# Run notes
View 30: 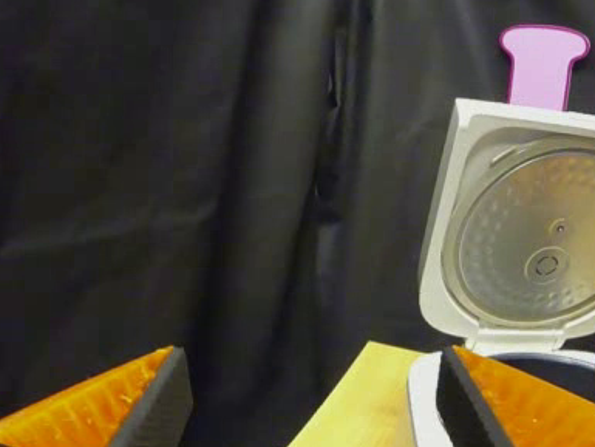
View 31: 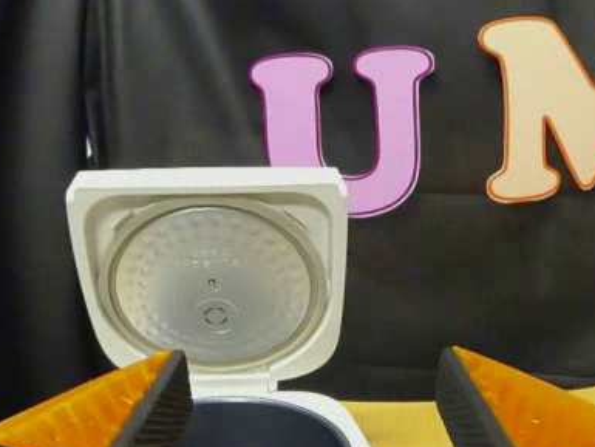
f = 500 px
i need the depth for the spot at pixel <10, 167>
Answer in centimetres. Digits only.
66.6

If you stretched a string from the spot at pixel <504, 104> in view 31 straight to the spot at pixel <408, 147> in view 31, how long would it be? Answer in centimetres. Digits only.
16.4

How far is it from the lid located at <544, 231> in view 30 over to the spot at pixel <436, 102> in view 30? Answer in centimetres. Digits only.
46.5

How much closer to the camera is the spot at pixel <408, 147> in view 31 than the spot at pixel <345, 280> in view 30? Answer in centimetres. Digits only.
17.3

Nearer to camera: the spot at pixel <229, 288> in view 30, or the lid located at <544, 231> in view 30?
lid located at <544, 231> in view 30

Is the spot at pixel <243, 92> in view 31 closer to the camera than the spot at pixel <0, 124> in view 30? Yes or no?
No.

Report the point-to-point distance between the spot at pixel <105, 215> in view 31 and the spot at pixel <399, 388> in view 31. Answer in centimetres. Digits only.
64.4

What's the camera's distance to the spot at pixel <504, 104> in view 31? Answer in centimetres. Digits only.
65.8

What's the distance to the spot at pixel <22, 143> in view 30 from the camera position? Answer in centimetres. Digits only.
35.2

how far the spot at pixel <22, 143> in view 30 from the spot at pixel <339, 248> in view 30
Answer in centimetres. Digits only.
62.6

